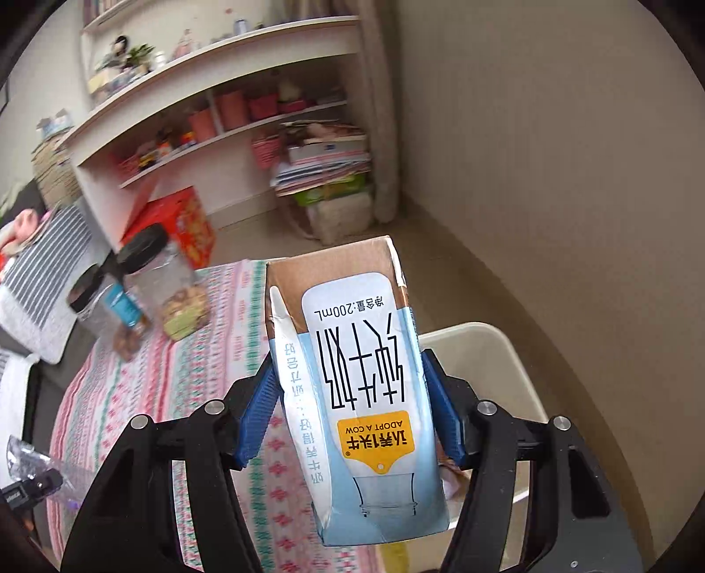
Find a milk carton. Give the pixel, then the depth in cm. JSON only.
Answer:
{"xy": [353, 388], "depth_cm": 8.5}

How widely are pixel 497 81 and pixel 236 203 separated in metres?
1.146

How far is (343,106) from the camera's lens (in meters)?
0.884

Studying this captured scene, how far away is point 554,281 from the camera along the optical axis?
419 mm

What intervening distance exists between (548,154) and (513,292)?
1.076 feet

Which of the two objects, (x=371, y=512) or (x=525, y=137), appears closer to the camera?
(x=371, y=512)

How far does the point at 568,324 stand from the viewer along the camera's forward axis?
40.1 cm

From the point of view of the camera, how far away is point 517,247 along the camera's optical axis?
0.509m

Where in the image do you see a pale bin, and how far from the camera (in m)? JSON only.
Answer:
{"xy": [480, 353], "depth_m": 0.328}

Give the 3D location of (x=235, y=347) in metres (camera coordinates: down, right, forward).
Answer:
(0.083, -0.160, 0.339)

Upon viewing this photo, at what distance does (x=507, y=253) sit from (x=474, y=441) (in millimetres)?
592

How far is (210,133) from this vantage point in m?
0.801

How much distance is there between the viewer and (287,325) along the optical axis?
0.305 feet

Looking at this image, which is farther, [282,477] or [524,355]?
[524,355]

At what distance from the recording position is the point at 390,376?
85mm

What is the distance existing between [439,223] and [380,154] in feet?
0.945

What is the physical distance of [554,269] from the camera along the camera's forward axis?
41.3 cm

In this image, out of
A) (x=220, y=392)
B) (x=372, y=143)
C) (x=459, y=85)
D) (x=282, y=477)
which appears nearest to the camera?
(x=282, y=477)

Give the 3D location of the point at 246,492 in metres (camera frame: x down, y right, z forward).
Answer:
(0.213, -0.111, 0.204)
